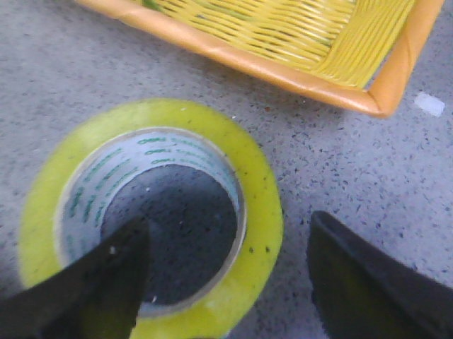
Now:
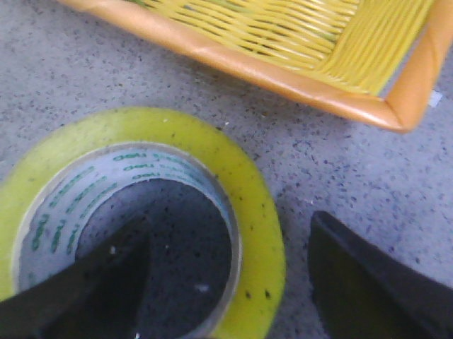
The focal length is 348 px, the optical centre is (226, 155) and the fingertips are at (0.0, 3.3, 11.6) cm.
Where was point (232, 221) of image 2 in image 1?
[238, 191]
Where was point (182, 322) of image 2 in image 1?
[193, 286]
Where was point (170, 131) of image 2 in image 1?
[187, 118]
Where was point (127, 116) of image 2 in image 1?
[150, 105]
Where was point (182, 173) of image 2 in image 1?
[195, 157]
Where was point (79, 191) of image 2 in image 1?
[107, 170]
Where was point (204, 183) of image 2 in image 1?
[214, 164]
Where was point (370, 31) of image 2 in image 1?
[359, 36]
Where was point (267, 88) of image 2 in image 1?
[268, 81]
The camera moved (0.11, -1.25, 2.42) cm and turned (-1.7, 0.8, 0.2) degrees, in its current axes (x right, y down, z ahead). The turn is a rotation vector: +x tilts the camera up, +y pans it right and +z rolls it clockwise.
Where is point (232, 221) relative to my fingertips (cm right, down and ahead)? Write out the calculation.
Match in image 1: (238, 191)
Lens distortion: small
With the camera's turn undone = (238, 191) rotated by (1.7, -0.8, -0.2) degrees = (233, 181)
Shift in y = 181 − 221 = -40 px
Pixels from centre = 181 − 155 = 26 px
Depth = (focal length × move down − pixels from centre × move ahead) / shift = (348 × (-1.25) − 26 × 2.42) / (-40) = (-435 − 62.92) / (-40) = -497.92 / (-40) = 12.4 cm
Right of the camera = (x − centre x) × depth / focal length = (232 − 226) × 12.4 / 348 = 0.2 cm
Down from the camera = (y − centre y) × depth / focal length = (221 − 155) × 12.4 / 348 = 2.4 cm
From the fingertips = (right, down, depth) − fingertips = (0.2, 2.4, 12.4) − (0.0, 3.3, 11.6) = (0.2, -0.9, 0.8) cm
Between the fingers? maybe
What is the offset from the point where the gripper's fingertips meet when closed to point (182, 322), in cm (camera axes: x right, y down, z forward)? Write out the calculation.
Match in image 1: (193, 286)
Lens distortion: small
With the camera's turn undone = (193, 286) rotated by (1.7, -0.8, -0.2) degrees = (189, 275)
Shift in y = 275 − 322 = -47 px
Pixels from centre = 275 − 155 = 120 px
Depth = (focal length × move down − pixels from centre × move ahead) / shift = (348 × (-1.25) − 120 × 2.42) / (-47) = (-435 − 290.4) / (-47) = -725.4 / (-47) = 15.4 cm
Right of the camera = (x − centre x) × depth / focal length = (182 − 226) × 15.4 / 348 = -1.9 cm
Down from the camera = (y − centre y) × depth / focal length = (322 − 155) × 15.4 / 348 = 7.4 cm
From the fingertips = (right, down, depth) − fingertips = (-1.9, 7.4, 15.4) − (0.0, 3.3, 11.6) = (-1.9, 4.1, 3.8) cm
Between the fingers? no
